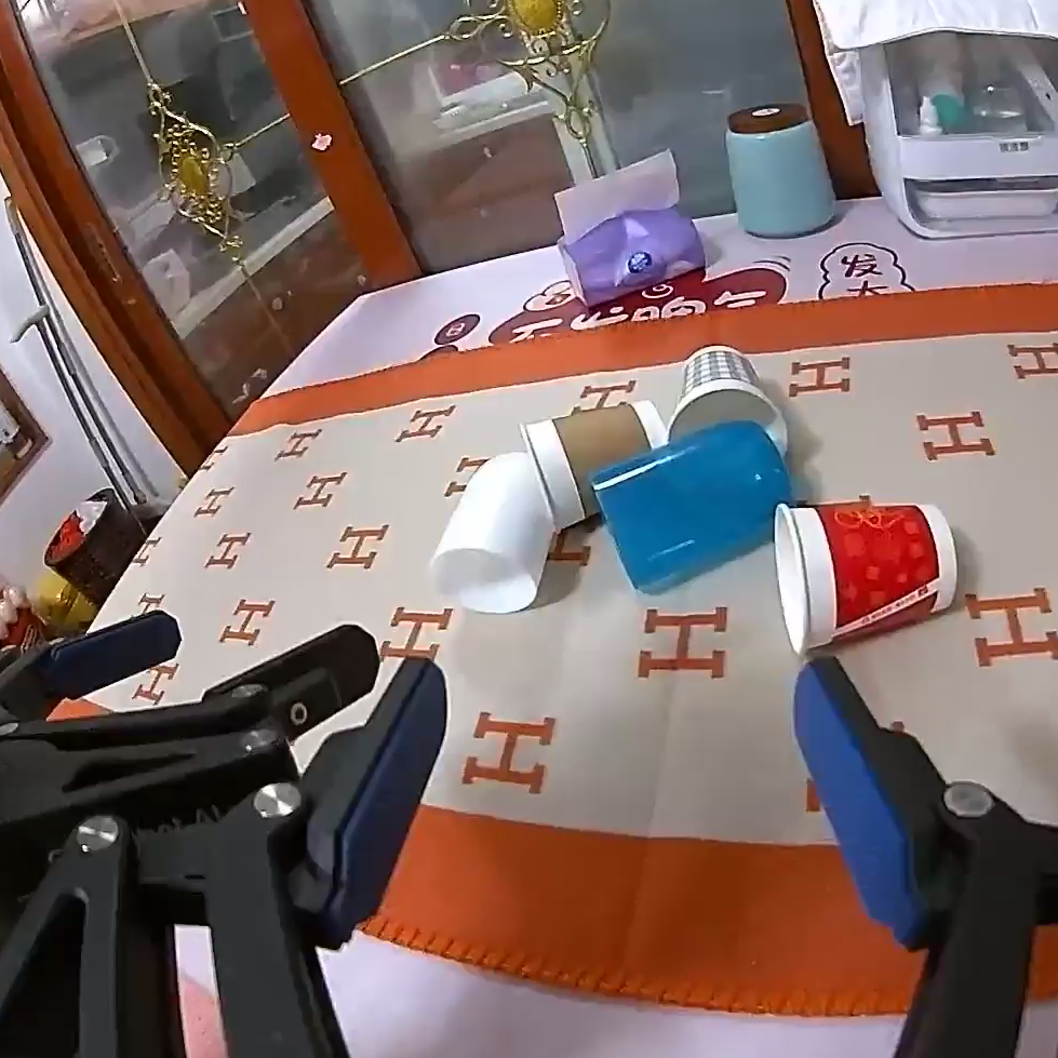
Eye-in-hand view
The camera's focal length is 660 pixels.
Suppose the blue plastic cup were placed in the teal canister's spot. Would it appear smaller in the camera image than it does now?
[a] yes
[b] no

[a]

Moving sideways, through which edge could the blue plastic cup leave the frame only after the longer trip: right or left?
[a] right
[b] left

[b]

